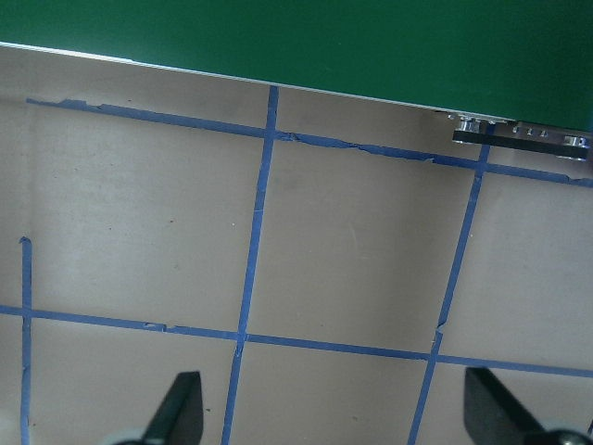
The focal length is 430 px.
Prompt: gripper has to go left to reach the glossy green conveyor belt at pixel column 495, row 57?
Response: No.

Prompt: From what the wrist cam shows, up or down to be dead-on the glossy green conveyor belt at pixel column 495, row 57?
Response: Looks like up.

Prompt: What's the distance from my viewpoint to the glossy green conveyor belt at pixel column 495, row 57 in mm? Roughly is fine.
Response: Somewhere near 382 mm.

